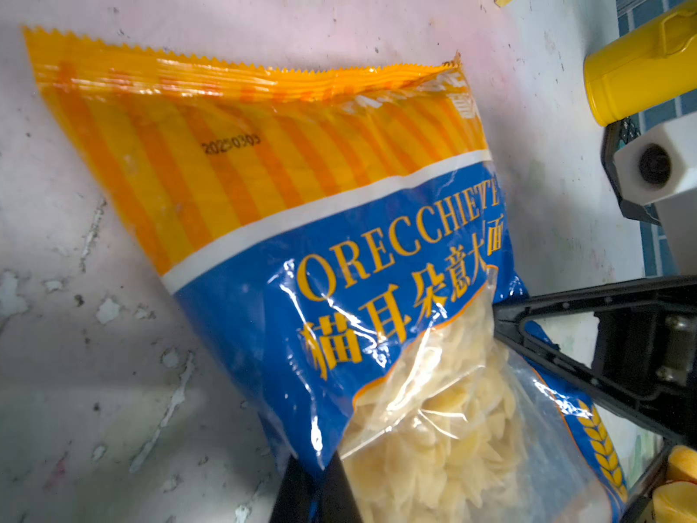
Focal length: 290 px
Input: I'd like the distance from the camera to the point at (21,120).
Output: approximately 8.2 cm
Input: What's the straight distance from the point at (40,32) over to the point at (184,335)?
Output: approximately 10.3 cm
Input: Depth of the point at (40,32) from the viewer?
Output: approximately 8.8 cm
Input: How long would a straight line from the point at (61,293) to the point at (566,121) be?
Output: approximately 47.6 cm
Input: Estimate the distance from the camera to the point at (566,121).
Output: approximately 38.3 cm
